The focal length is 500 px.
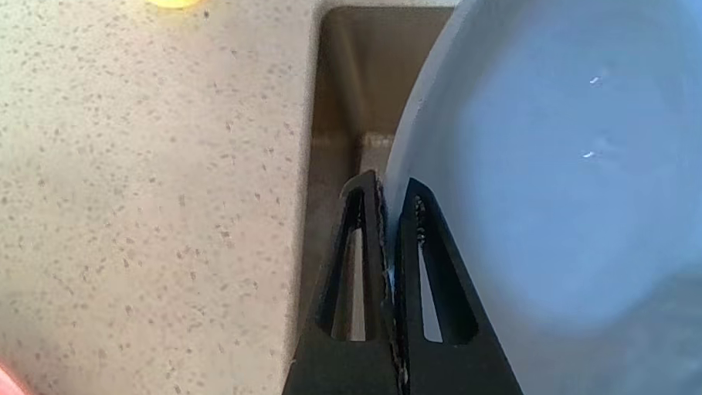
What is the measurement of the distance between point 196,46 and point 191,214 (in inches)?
4.33

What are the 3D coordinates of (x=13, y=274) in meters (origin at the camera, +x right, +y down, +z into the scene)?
(-0.196, 0.045, 0.282)

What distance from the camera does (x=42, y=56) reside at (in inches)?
12.84

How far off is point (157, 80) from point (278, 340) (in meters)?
0.179

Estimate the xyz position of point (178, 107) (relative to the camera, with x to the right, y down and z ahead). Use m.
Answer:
(-0.106, -0.055, 0.309)

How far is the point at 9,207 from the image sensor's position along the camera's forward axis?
292 millimetres

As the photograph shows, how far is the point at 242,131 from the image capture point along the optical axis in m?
0.302

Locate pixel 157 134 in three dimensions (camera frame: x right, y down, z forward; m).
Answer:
(-0.118, -0.038, 0.305)

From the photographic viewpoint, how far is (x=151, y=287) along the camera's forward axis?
28.0 cm

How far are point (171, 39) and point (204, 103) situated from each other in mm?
53

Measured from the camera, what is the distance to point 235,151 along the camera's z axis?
11.77 inches

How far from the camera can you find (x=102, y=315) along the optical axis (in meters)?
0.278

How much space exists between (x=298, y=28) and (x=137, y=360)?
22.1 centimetres

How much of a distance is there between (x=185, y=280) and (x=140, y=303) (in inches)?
1.13

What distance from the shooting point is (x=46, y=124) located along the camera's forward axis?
30.8 centimetres

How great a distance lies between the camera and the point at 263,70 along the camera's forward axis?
0.312 m

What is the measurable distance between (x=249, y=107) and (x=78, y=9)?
5.92 inches

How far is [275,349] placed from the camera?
0.269 metres
